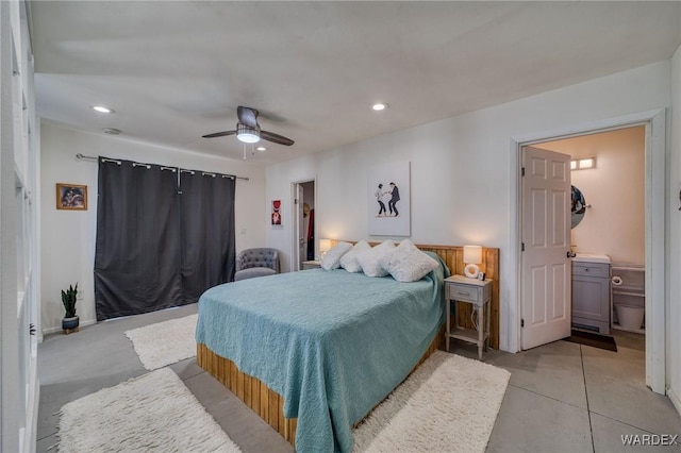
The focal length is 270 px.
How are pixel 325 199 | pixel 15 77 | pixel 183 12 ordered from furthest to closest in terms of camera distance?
pixel 325 199, pixel 183 12, pixel 15 77

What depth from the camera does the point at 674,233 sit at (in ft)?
6.64

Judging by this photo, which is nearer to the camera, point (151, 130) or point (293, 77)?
point (293, 77)

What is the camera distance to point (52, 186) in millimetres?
3480

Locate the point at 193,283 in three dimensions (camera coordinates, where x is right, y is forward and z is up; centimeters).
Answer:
(-254, 465, -98)

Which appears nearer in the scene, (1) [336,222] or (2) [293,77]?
(2) [293,77]

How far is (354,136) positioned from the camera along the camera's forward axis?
12.9 feet

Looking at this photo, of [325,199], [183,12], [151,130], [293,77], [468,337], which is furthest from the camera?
[325,199]

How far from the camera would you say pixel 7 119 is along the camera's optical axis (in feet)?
2.52

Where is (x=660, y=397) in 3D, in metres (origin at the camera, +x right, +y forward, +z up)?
(2.44, 2.06, -1.30)

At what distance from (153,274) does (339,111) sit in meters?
3.75

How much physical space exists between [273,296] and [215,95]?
6.54ft

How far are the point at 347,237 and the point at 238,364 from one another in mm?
2616

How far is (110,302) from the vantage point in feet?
12.6

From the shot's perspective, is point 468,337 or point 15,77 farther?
point 468,337

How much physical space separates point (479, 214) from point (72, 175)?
5.22 m

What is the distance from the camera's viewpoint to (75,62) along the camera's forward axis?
209 centimetres

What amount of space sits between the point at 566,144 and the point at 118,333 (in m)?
6.51

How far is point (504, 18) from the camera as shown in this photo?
5.46 ft

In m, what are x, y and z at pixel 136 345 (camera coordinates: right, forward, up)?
(-2.26, 3.00, -1.32)

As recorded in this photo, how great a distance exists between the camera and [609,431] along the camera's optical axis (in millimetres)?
1754

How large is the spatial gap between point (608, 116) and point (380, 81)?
1993 millimetres

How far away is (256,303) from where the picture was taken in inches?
82.9
